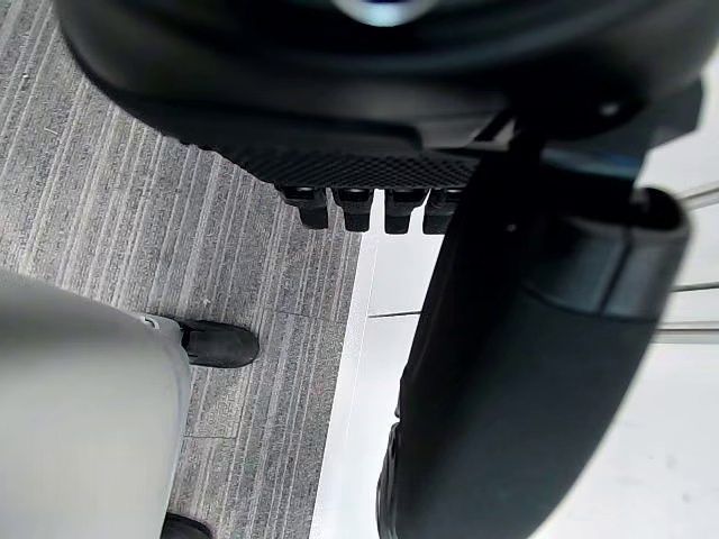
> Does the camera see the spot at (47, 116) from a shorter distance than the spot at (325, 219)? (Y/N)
N
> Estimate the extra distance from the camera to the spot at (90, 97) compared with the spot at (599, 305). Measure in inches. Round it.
19
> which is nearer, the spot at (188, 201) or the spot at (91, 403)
spot at (91, 403)
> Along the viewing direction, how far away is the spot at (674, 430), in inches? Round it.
7
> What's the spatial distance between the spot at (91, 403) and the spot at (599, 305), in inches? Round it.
8
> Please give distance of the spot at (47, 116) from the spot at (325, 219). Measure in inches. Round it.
25
